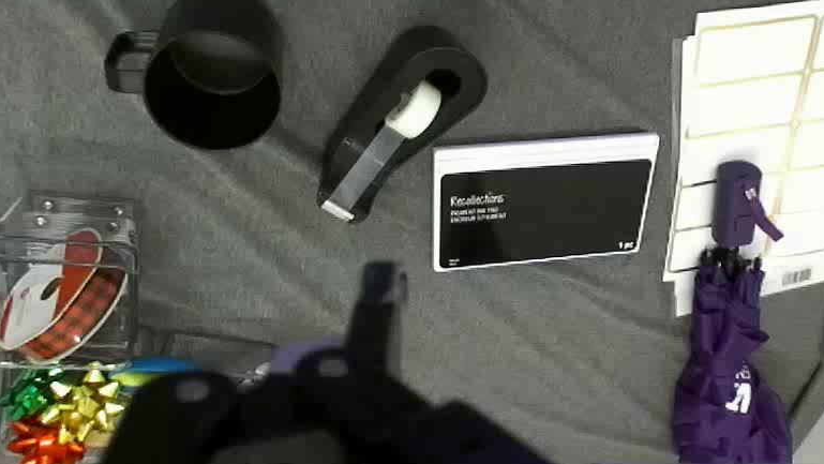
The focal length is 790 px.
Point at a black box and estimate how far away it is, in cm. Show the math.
Location: (544, 201)
Edge pixels: (433, 209), (649, 194)
Apparent span = sqrt((649 - 433)^2 + (209 - 194)^2) = 217 px
Actual span: about 19.8 cm
Distance from the camera = focal length * actual span / apparent span = 790 * 19.8 / 217 = 72.1 cm
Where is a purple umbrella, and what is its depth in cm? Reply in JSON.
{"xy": [730, 355], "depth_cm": 81.1}
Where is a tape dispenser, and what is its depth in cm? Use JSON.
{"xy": [402, 120], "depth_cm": 59.2}
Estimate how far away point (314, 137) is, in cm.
62.3
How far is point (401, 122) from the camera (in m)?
0.592
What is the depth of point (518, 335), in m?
0.792
